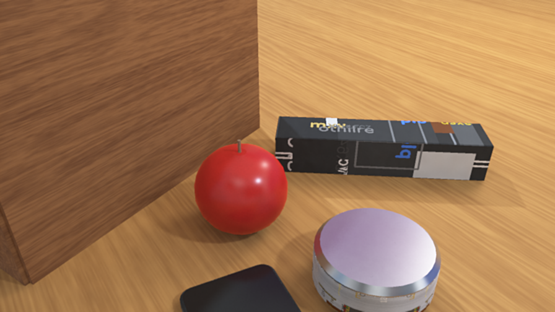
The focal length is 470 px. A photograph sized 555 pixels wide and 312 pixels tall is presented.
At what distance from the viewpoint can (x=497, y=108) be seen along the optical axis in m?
0.570

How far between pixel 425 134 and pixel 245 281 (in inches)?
8.80

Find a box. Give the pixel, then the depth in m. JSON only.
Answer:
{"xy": [383, 148], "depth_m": 0.429}

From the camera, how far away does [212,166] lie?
347 millimetres

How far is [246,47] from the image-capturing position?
0.462 meters

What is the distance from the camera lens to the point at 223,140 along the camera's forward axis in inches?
18.72

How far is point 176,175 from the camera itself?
0.430 metres

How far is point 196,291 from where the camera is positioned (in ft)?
1.035

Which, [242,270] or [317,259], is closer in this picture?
[317,259]

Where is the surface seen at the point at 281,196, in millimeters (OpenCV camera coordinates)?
(3, 31, 354)

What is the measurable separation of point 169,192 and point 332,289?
19.0 cm

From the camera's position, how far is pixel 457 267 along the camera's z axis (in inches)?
13.60

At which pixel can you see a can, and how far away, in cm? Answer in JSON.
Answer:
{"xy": [375, 262], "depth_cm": 30.1}

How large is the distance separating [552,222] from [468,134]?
4.03 inches

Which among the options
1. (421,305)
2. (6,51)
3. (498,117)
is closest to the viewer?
(6,51)

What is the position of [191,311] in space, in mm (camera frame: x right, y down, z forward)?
(-55, 100, 302)

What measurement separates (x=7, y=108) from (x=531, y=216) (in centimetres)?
40.2

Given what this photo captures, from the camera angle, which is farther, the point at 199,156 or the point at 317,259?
the point at 199,156

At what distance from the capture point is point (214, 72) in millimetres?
431
